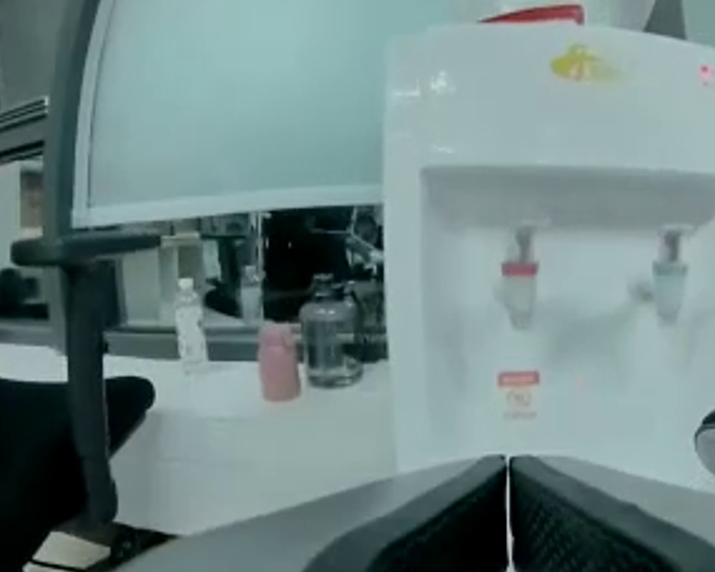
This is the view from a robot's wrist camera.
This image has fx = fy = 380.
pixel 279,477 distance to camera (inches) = 21.6
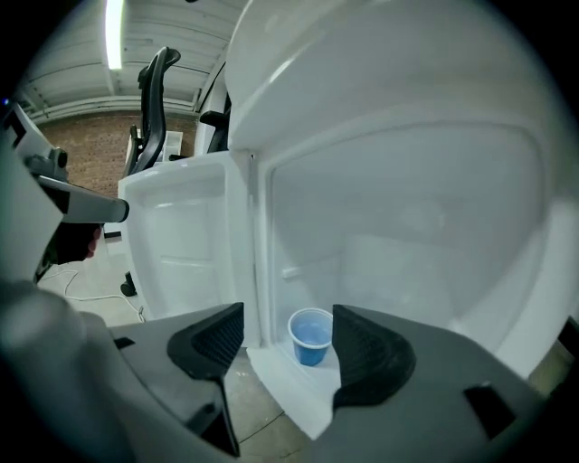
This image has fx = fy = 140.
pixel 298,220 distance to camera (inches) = 7.7
